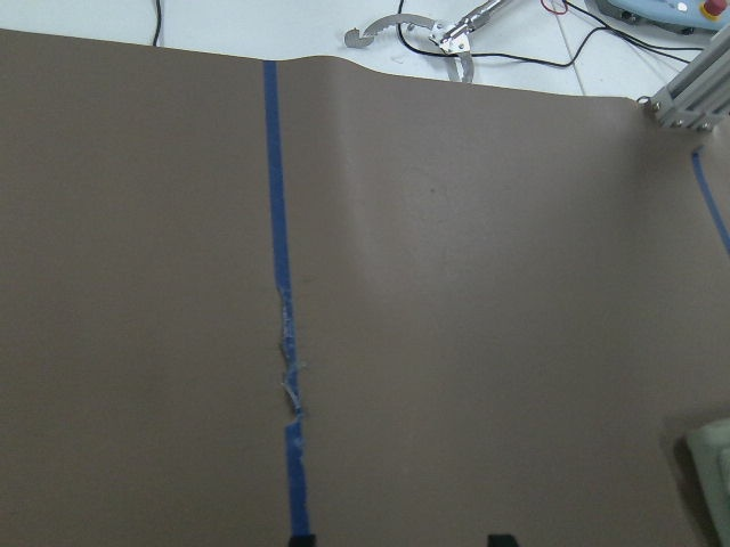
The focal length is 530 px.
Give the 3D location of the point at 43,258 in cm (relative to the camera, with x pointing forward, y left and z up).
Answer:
(31.6, 19.2, 1.1)

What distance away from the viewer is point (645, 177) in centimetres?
47.9

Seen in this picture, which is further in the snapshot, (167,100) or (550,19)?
(550,19)

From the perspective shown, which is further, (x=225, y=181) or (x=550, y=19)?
(x=550, y=19)

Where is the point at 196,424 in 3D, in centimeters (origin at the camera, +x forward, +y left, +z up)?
(30.0, 9.5, -8.4)

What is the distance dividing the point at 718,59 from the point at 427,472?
0.416 meters

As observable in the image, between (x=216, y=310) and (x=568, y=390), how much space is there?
244 mm

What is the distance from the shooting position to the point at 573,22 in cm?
72.9

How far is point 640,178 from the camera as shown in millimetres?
477

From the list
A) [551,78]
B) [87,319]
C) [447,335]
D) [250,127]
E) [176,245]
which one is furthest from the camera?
[551,78]

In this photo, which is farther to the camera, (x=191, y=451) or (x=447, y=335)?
(x=447, y=335)

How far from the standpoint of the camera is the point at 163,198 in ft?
1.153

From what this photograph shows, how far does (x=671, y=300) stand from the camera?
426mm

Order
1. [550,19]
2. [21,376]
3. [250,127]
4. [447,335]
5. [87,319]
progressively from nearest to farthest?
[21,376] < [87,319] < [447,335] < [250,127] < [550,19]

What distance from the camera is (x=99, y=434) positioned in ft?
0.936

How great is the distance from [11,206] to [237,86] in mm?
177

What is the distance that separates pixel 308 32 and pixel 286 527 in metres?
0.508

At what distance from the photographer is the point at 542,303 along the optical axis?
0.394m

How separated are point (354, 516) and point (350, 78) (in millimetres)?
329

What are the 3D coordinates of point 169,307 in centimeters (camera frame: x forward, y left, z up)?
(32.3, 11.9, -1.9)

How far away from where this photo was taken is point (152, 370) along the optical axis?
30.5cm

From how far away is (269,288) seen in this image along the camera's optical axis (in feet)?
1.129

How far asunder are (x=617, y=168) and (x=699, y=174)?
0.094 m
